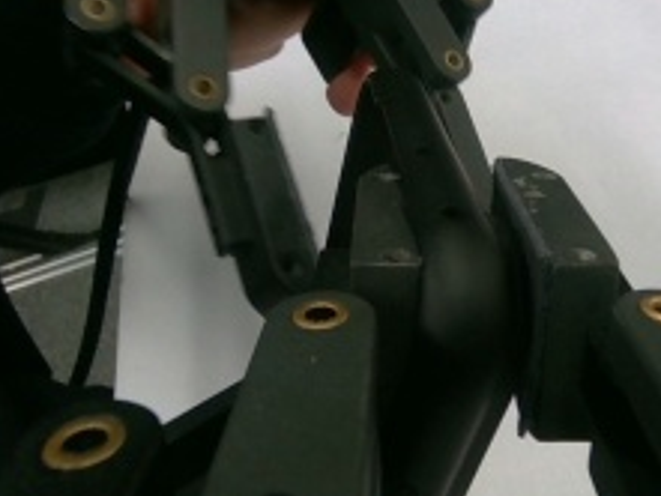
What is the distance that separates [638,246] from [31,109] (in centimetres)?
26.1

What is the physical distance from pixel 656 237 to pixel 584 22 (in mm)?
183

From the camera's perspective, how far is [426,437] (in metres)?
0.083

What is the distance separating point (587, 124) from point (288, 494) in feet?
1.055

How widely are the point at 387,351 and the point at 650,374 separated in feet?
0.103

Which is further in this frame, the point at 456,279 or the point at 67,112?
the point at 67,112

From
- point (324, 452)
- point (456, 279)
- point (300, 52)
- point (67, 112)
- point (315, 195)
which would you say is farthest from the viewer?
point (300, 52)

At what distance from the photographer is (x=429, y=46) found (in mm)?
146

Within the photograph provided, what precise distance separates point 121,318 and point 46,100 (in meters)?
0.114

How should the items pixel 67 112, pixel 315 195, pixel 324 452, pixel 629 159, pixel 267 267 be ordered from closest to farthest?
pixel 324 452 → pixel 267 267 → pixel 67 112 → pixel 629 159 → pixel 315 195

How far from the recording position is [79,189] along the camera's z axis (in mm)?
1670

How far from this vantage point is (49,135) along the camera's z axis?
29.0cm

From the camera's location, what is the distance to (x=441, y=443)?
0.083 m

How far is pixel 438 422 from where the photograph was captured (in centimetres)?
8.1

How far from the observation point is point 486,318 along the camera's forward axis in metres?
0.078

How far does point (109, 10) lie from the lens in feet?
0.408

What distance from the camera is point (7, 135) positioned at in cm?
28.6

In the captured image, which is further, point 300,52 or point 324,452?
point 300,52

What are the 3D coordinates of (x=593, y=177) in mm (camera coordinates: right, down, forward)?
(129, -34, 304)

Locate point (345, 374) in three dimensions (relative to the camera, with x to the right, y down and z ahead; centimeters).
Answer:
(0.2, 1.3, 6.5)

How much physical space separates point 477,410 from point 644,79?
0.322 meters

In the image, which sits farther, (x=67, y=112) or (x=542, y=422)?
(x=67, y=112)

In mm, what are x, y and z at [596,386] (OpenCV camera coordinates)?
(32, 17, 75)
